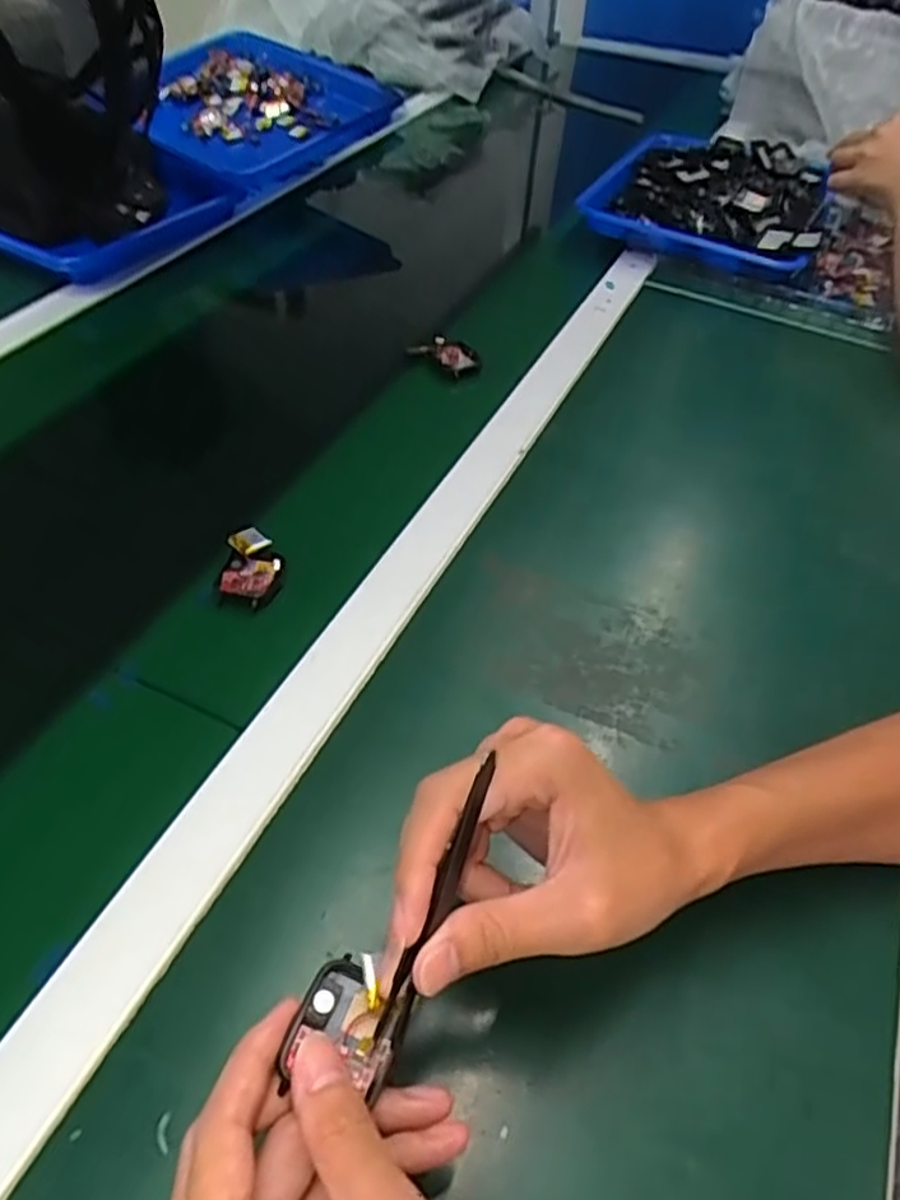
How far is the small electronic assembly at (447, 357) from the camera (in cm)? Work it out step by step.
Edge pixels: (419, 344), (476, 372)
Physical size ~ 5.7 cm
Apparent size = sqrt((476 - 419)**2 + (372 - 344)**2) = 64 px
Focal length ~ 790 px
Distance from the camera = focal length * physical size / apparent size = 790 * 5.7 / 64 = 70.4 cm
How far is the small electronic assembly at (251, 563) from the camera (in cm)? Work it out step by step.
Edge pixels: (253, 527), (235, 601)
Physical size ~ 5.0 cm
Apparent size = sqrt((253 - 235)**2 + (601 - 527)**2) = 76 px
Distance from the camera = focal length * physical size / apparent size = 790 * 5.0 / 76 = 52.0 cm
